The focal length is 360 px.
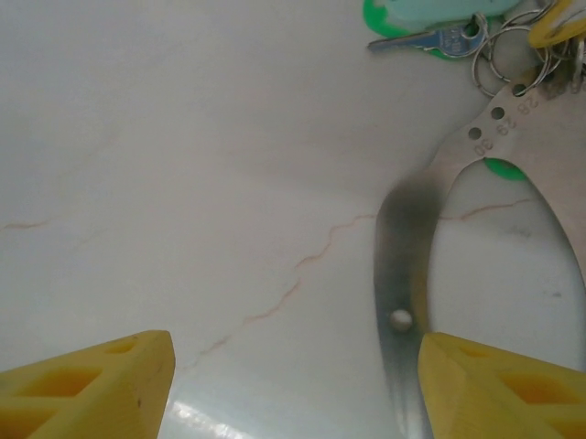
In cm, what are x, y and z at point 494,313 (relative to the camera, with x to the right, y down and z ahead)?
(7.4, 3.4, 13.0)

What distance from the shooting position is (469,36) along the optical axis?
0.129 meters

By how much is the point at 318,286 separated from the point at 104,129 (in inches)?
5.18

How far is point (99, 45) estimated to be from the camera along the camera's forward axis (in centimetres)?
18.0

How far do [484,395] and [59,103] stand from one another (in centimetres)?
22.1

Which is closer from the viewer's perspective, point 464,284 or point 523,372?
point 523,372

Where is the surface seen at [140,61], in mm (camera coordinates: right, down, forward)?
(-73, -77, 173)

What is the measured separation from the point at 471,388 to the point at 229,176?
0.401 feet

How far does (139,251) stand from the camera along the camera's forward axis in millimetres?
175

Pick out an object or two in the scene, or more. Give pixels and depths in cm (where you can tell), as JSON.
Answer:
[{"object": "keyring", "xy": [452, 39]}, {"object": "small silver key", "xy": [430, 38], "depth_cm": 13.3}, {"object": "teal tag", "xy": [412, 14], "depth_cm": 13.4}]

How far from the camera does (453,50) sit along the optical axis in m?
0.131

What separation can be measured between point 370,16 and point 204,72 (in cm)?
7.5

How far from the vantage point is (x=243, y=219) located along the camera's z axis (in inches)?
6.24

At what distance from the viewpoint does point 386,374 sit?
142mm

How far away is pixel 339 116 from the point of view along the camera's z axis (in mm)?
146

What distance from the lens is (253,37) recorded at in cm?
15.6

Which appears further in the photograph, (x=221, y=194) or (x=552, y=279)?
(x=221, y=194)

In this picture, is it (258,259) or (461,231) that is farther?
(258,259)
